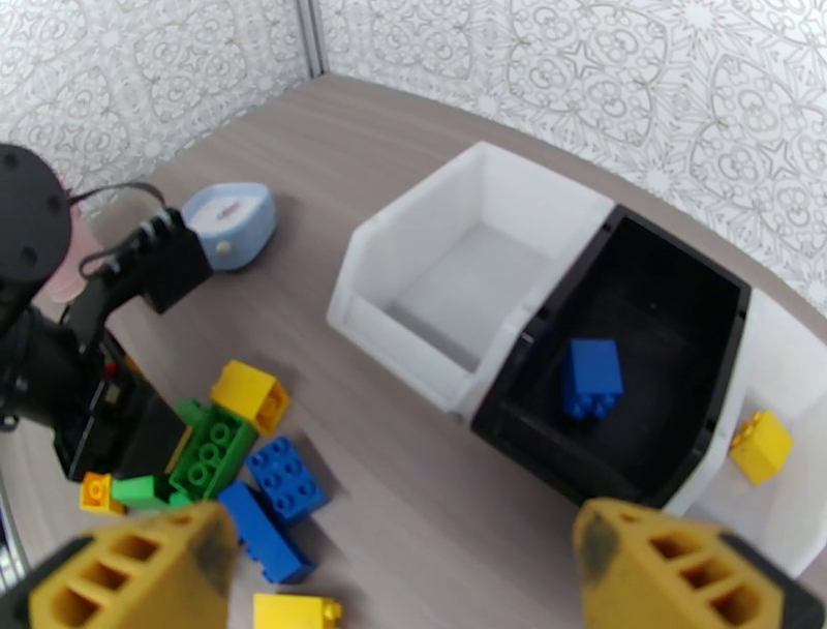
If only the gripper can be moved, which way, right or left, should it go in the camera image to line up with the yellow lego at (245, 391)?

Left.

Which way does the black plastic bin at (639, 289) travel if it's shoved outward, away from the photo's middle, left or right?

Right.

On a slide of this picture viewed from its reverse side, which way from the yellow lego at (245, 391) is the blue lego at (592, 381), left or right?

Left.

Spin the picture a full turn in its own plane. Which side of the blue brick at (285, 564) is the blue lego at (592, 381) on then, right or left?

Right.

